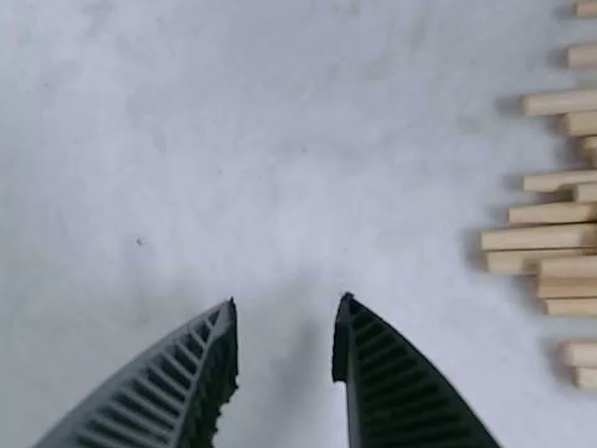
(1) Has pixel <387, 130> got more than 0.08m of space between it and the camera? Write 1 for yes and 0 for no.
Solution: 1
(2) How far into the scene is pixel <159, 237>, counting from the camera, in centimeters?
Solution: That's 13.3cm.
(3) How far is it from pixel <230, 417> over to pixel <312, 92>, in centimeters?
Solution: About 7.8cm apart.
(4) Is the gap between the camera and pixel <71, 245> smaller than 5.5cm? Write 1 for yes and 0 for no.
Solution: 0
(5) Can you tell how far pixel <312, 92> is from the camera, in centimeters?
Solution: It's about 13.4cm away.
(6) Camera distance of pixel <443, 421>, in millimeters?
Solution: That's 92mm.
